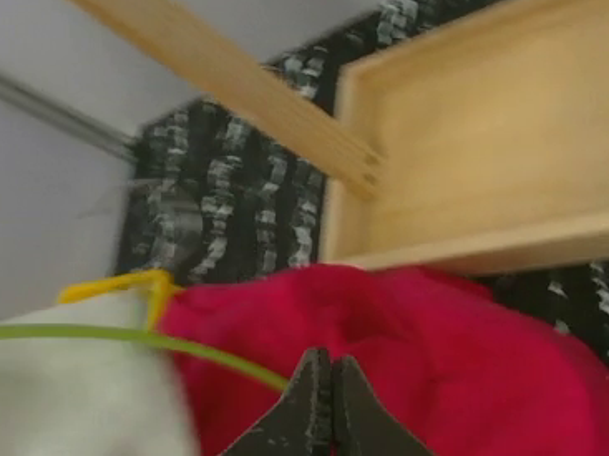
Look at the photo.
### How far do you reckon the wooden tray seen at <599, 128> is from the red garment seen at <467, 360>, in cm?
Straight-line distance, the wooden tray seen at <599, 128> to the red garment seen at <467, 360>: 23.8 centimetres.

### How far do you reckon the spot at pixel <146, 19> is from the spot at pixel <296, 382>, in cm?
Straight-line distance, the spot at pixel <146, 19> to the spot at pixel <296, 382>: 41.4 centimetres.

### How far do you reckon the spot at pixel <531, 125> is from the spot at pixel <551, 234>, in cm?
Straight-line distance, the spot at pixel <531, 125> to the spot at pixel <551, 234>: 14.2 centimetres.

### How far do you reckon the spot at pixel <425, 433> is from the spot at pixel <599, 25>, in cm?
Straight-line distance, the spot at pixel <425, 433> to the spot at pixel <599, 25>: 38.6 centimetres.

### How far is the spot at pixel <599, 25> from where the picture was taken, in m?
The distance from the camera to the spot at pixel <599, 25> is 0.563 metres.

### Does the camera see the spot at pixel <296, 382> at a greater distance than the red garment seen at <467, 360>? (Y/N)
N

